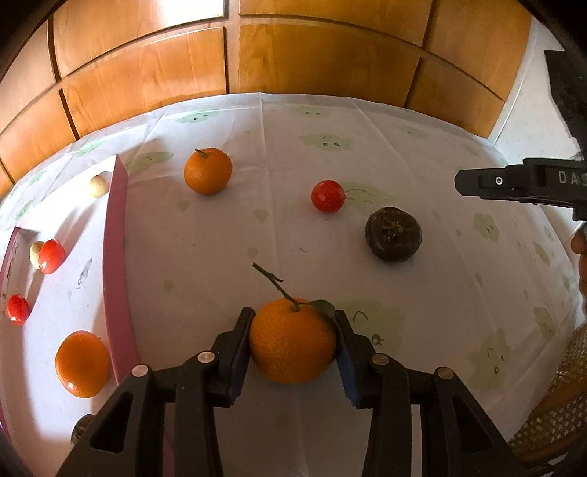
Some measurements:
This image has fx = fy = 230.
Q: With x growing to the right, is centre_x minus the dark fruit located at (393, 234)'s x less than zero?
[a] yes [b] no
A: [a] yes
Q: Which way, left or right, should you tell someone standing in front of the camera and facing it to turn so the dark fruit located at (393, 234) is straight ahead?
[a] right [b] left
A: [b] left
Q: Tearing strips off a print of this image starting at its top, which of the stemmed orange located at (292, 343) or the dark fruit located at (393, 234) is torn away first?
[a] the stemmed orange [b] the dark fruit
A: [b] the dark fruit
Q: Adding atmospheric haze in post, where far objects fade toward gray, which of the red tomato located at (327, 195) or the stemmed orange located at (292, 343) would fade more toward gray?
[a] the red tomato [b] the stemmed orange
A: [a] the red tomato
